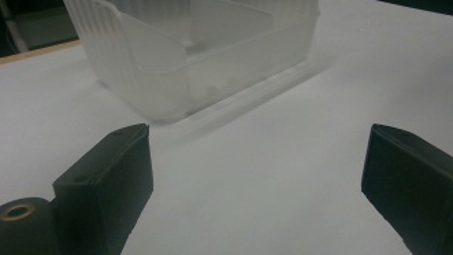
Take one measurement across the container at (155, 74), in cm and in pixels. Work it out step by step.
True size ≈ 23.7 cm
Edges: (86, 54), (307, 54)
Size in the image = 307 - 86 = 221 px
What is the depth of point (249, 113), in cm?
27.0
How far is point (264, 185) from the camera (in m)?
0.200
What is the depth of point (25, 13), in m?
1.383
